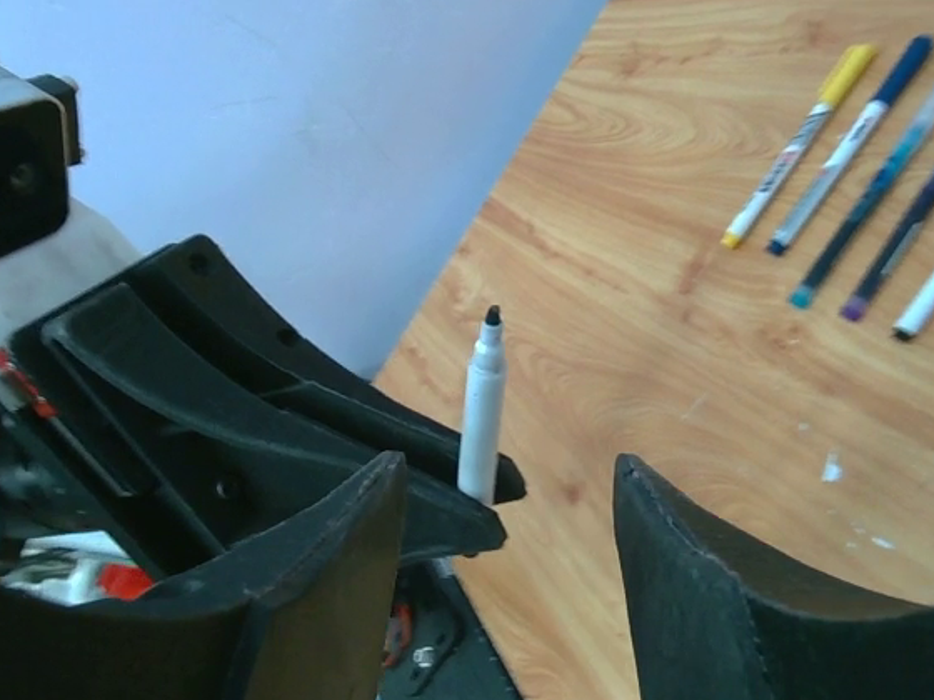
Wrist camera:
A bar sliding in from the left side of the image would reach which one last, the yellow-ended pen seen at 858,59 or the white pen seen at 487,372? the yellow-ended pen
Would a robot be mistaken if it reported that the yellow-ended pen seen at 858,59 appears left of the white pen seen at 487,372 in the camera image? yes
To drag a selection box from the center of the yellow-ended pen seen at 858,59 to the center of the white pen seen at 487,372 in top-origin pixel coordinates, would the y displacement be negative or positive? positive
